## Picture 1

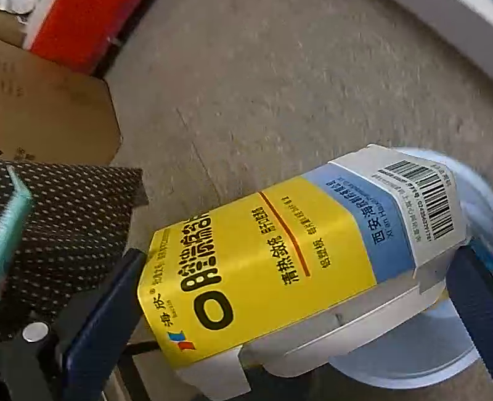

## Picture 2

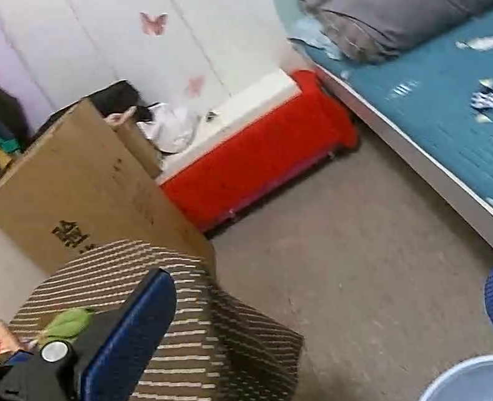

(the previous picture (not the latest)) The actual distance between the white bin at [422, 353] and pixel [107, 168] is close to 47.8 centimetres.
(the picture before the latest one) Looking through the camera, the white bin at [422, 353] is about 40.3 centimetres away.
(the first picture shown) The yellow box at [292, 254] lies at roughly 9.4 centimetres from the camera.
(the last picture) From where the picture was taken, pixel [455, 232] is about 100.6 centimetres away.
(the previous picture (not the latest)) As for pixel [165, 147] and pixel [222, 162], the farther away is pixel [165, 147].
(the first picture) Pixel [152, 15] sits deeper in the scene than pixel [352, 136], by 56.2 centimetres.
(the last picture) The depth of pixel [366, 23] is 100.7 centimetres.
